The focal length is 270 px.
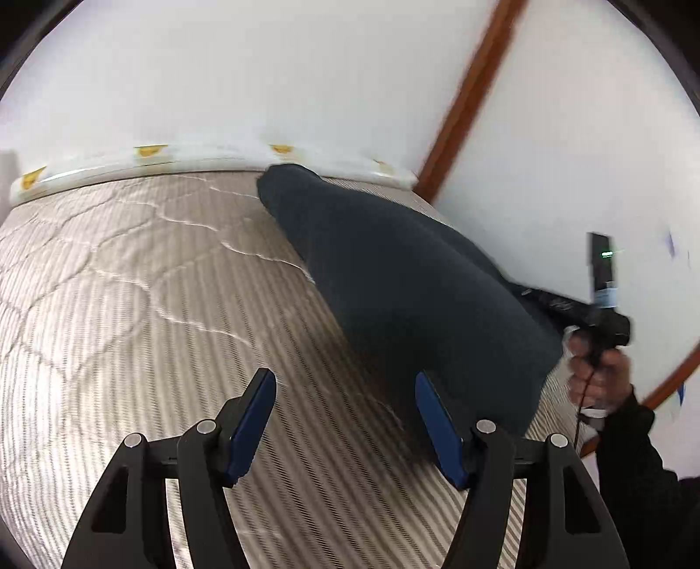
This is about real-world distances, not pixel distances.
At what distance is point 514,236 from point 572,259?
0.166 metres

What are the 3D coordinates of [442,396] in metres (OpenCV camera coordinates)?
(0.035, 0.035, 0.086)

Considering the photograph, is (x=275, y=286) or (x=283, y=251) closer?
(x=275, y=286)

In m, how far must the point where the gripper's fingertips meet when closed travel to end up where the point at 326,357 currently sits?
0.077

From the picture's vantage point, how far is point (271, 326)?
208 mm

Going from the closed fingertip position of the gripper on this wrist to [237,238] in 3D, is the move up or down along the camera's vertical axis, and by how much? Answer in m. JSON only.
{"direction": "up", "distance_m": 0.100}

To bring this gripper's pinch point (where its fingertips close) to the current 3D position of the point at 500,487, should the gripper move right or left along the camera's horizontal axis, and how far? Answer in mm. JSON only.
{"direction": "right", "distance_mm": 38}

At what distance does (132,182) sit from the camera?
0.935ft

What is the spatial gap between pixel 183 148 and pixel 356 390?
446 millimetres

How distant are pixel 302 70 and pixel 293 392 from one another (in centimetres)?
50.9

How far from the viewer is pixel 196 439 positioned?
0.201 feet

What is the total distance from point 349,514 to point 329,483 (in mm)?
24

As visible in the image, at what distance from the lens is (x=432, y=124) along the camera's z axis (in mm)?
568

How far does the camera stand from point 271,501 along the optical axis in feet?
0.379

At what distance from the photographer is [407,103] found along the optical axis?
1.618 ft

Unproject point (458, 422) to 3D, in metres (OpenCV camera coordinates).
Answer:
(0.036, 0.039, 0.072)

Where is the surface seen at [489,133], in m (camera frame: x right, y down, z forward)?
(0.395, -0.449, 0.550)

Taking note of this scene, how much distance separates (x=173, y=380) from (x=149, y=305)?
7.2 cm

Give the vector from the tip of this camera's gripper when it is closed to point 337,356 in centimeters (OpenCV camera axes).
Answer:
(-0.6, 1.2, 8.0)

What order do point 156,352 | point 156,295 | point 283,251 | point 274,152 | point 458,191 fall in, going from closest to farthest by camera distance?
point 156,352 → point 156,295 → point 283,251 → point 274,152 → point 458,191

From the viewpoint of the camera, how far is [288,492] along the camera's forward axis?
124mm

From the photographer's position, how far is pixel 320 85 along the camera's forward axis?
0.388 m

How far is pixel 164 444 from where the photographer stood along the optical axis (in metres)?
0.062

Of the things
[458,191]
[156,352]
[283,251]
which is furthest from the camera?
[458,191]

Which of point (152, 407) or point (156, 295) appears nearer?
point (152, 407)

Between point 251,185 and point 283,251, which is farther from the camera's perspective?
point 251,185

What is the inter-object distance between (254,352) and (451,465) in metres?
0.157
